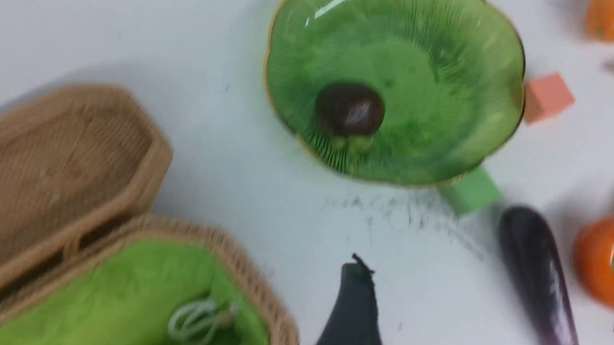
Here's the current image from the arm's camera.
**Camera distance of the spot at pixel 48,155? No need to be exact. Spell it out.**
forty-two centimetres

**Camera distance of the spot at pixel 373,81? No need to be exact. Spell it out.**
fifty-two centimetres

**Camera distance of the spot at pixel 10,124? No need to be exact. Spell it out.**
forty-three centimetres

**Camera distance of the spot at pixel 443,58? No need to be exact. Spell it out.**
fifty-two centimetres

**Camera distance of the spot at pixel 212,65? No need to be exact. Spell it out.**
fifty-two centimetres

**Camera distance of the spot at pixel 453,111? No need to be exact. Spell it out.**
fifty centimetres

